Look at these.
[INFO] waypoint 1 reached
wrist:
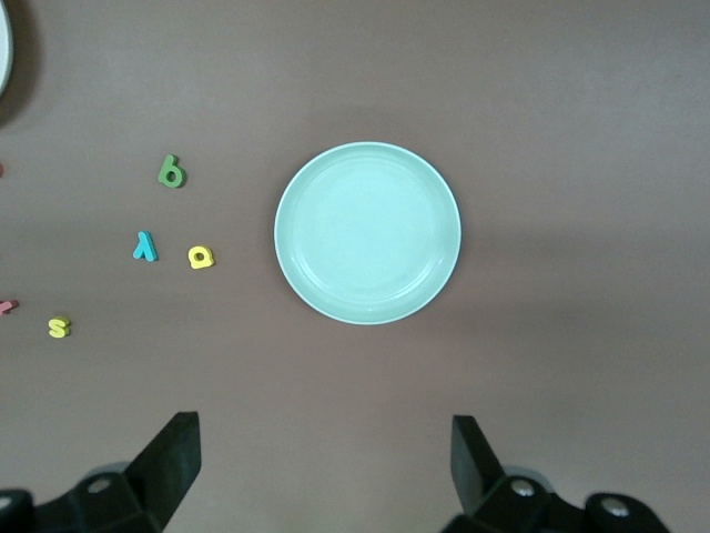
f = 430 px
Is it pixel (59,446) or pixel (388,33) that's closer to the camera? Should be pixel (388,33).
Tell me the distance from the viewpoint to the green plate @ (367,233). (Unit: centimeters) It's roughly 47.9 cm from the lens.
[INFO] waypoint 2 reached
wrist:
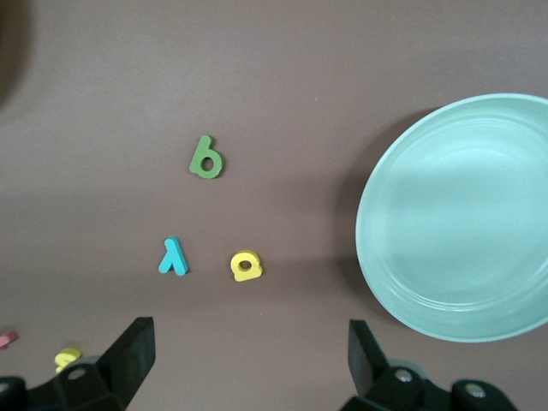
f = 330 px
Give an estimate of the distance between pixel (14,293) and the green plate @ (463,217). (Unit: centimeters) approx 41.0 cm
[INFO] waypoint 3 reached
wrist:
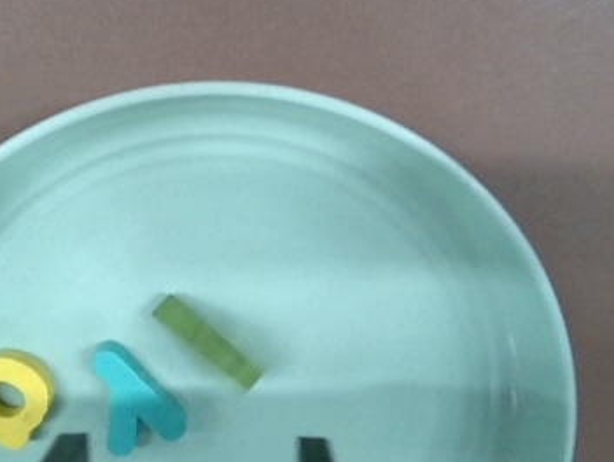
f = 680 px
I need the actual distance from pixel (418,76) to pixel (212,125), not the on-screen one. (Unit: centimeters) Roughly 6.3 cm.
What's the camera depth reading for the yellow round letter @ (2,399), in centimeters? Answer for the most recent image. About 18.9 cm.
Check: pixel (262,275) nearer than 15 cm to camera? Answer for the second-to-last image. No
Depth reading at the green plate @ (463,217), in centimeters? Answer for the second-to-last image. The depth is 27.4 cm.
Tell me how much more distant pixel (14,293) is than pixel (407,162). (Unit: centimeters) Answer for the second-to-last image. by 4.6 cm
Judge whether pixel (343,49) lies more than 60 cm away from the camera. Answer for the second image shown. No
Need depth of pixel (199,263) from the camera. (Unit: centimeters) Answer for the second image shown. Roughly 29.5 cm.
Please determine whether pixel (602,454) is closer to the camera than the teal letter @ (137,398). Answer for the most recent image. No
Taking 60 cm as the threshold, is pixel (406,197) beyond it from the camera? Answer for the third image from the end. No
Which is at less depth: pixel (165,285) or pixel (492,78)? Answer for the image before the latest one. That would be pixel (492,78).
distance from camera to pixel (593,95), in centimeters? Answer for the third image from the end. Depth: 43.9 cm.
